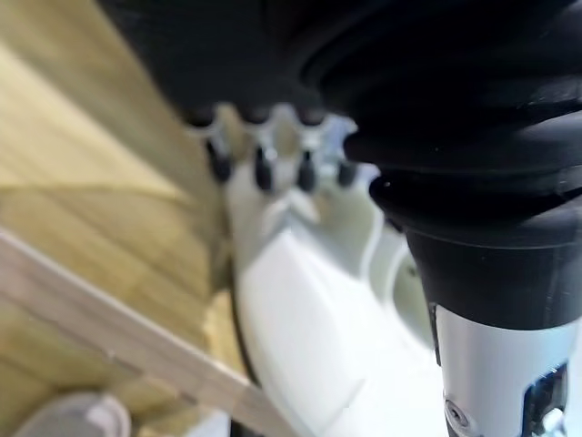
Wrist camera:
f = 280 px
Operator: What's the camera's distance to the surface at (x=139, y=177)? Reply in plain English.
Robot: The surface at (x=139, y=177) has a depth from the camera of 197 mm.
Operator: distance from camera to the surface at (x=531, y=154)? Reply in plain English.
Robot: The distance between the camera and the surface at (x=531, y=154) comes out to 54 mm.
Operator: Identify whichever of the surface at (x=507, y=373) and the surface at (x=116, y=152) lies farther from the camera. Reply in plain English.
Robot: Measured from the camera, the farther of the surface at (x=507, y=373) and the surface at (x=116, y=152) is the surface at (x=116, y=152).
Operator: What distance is the surface at (x=70, y=170) from the camera at? Reply in plain English.
Robot: The surface at (x=70, y=170) sits 173 mm from the camera.
Operator: How far away from the viewer does the surface at (x=45, y=115) sit? Reply in plain English.
Robot: The range from the camera to the surface at (x=45, y=115) is 167 mm.
Operator: Can you tell if the surface at (x=30, y=45) is more than 370 mm away from the camera?
Robot: No.
